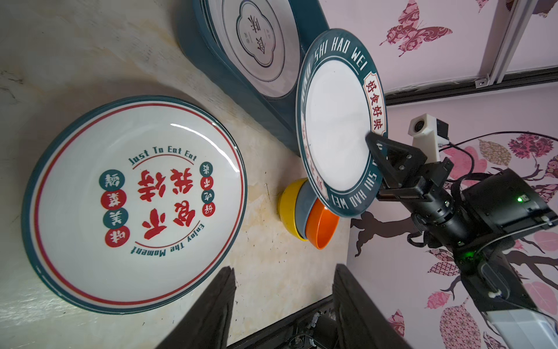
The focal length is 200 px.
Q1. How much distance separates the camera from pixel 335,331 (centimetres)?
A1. 45.2 centimetres

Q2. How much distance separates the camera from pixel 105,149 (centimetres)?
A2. 17.2 centimetres

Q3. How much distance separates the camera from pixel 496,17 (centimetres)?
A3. 52.6 centimetres

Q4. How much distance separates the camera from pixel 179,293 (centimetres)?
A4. 21.0 centimetres

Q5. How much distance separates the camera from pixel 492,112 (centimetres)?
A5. 66.2 centimetres

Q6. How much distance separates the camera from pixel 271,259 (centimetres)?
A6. 37.1 centimetres

